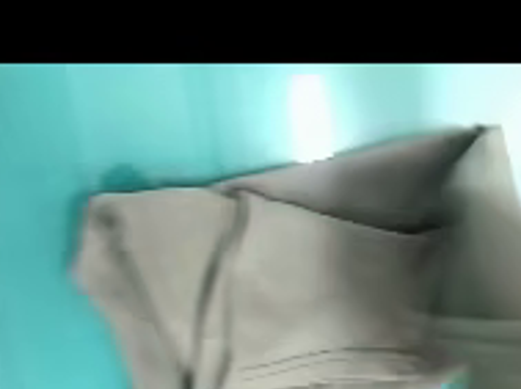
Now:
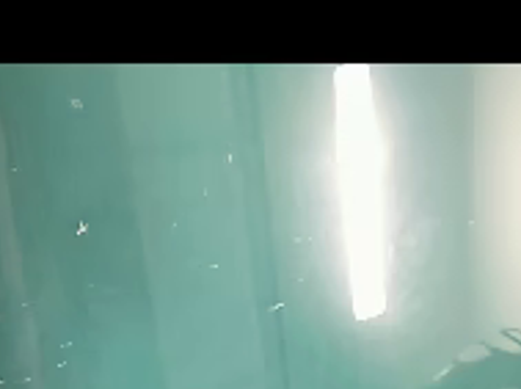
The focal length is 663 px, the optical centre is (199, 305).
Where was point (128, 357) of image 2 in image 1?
out of view
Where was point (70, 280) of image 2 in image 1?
out of view
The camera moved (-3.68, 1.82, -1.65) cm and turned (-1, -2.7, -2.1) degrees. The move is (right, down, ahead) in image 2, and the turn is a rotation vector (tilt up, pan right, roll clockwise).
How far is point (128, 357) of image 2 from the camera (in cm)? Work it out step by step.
Match in image 1: out of view, so can't triangulate
Depth ~ 37.8 cm
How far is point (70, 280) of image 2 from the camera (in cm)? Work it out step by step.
Match in image 1: out of view, so can't triangulate
Depth ~ 35.2 cm
